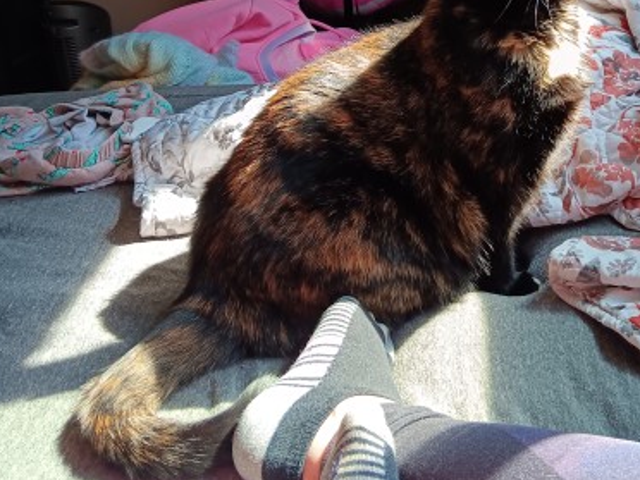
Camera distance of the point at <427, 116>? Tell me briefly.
Approximately 4.2 ft.
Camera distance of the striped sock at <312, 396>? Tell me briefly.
Approximately 3.7 ft.
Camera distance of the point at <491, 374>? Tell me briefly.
Approximately 3.9 ft.
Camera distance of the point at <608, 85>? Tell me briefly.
Approximately 4.8 ft.
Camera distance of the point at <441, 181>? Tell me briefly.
Approximately 4.2 ft.
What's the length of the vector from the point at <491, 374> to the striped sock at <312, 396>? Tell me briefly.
roughly 0.6 ft
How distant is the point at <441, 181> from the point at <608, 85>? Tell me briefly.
Around 1.0 ft.
